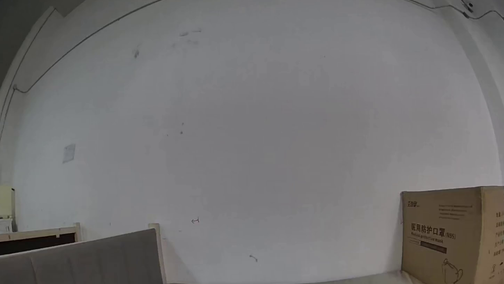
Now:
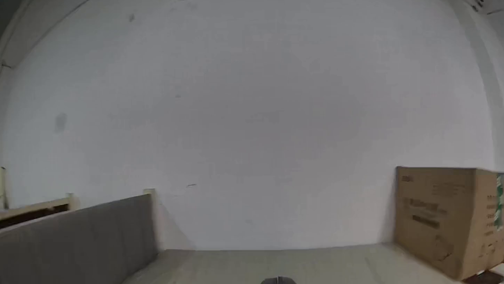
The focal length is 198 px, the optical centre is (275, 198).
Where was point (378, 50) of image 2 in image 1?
[375, 74]
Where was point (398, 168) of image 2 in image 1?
[402, 193]
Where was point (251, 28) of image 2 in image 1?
[248, 61]
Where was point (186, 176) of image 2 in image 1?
[190, 211]
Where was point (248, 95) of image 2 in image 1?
[247, 130]
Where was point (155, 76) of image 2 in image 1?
[158, 111]
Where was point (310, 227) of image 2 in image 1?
[314, 261]
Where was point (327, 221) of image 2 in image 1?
[332, 254]
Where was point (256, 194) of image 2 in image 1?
[259, 229]
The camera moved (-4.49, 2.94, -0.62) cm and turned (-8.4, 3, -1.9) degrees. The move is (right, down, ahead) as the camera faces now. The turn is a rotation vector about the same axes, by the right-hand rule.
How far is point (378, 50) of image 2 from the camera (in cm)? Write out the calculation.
Match in image 1: (375, 74)
Lens distortion: too large to triangulate
Depth by eye ≈ 97.9 cm
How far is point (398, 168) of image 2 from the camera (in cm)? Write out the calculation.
Match in image 1: (402, 193)
Lens distortion: too large to triangulate
Depth by eye ≈ 109.9 cm
